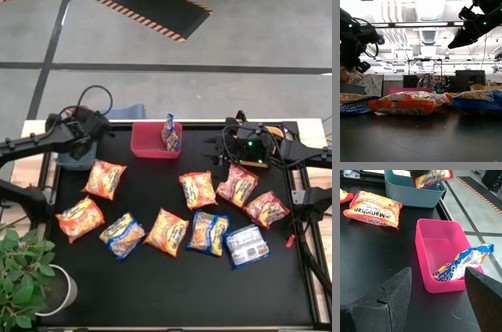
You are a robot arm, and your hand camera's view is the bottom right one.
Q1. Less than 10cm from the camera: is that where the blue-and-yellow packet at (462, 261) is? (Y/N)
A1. N

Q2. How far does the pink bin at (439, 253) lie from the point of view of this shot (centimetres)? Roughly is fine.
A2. approximately 41cm

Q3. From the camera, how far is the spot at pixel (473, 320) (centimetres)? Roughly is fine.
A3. approximately 31cm

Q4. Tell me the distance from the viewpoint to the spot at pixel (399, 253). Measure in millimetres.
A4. approximately 378mm

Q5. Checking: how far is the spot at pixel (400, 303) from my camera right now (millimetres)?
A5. approximately 76mm

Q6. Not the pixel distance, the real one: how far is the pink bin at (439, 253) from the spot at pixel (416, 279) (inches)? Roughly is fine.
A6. approximately 4in

